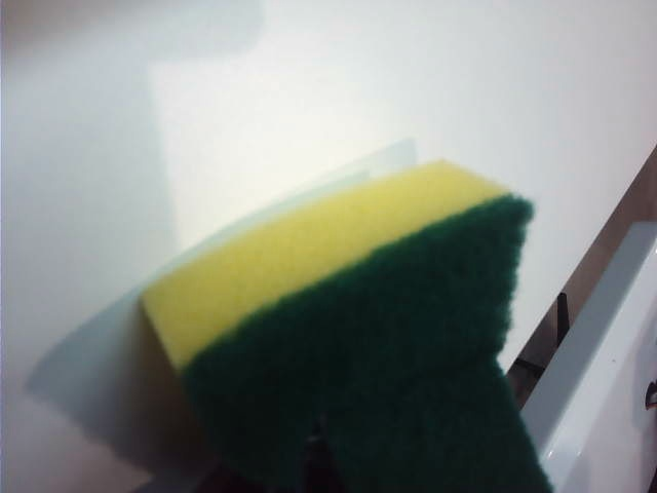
Query: depth of the surface at (409, 76)
No need to be exact.
Result: Roughly 0.11 m.
Query: What's the range from the camera to the surface at (341, 109)? No need to be exact.
Result: 0.10 m, roughly.
Query: Find the distance between the surface at (128, 385) and the camera. No need to be exact.
Result: Roughly 0.08 m from the viewpoint.
